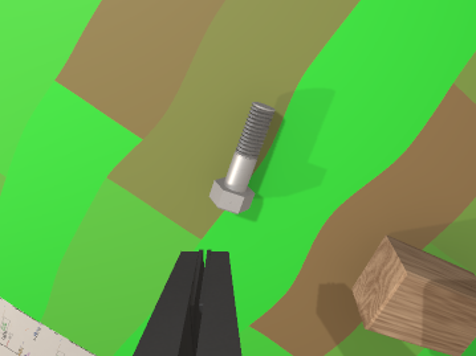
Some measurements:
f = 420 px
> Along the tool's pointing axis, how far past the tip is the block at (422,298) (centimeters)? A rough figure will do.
Roughly 6 cm ahead of the tips.
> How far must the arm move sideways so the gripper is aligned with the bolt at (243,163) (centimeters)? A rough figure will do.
Looks like 1 cm right.
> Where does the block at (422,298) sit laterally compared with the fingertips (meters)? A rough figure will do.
Looks like 0.10 m right.
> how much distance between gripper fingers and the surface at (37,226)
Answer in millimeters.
Around 163 mm to the surface at (37,226).
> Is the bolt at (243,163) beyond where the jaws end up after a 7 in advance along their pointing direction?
Nope
